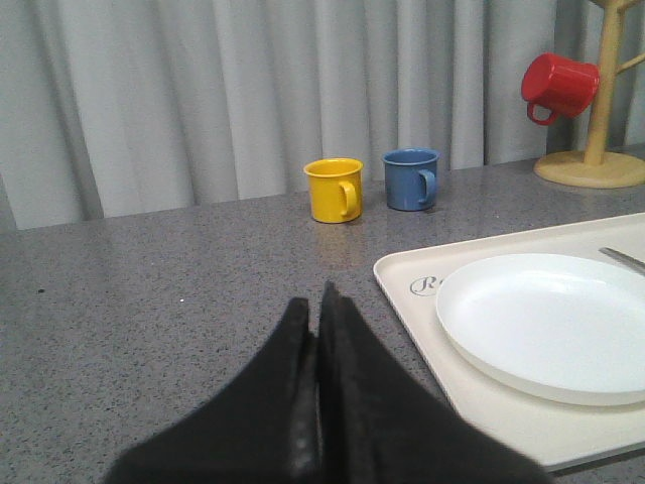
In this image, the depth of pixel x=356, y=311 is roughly 4.3 inches.
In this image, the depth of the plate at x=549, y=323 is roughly 15.7 inches.
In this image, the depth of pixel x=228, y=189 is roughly 30.5 inches.
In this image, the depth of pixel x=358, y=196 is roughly 25.2 inches.
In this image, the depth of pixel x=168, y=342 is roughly 16.8 inches.
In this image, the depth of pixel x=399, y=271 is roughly 19.8 inches.
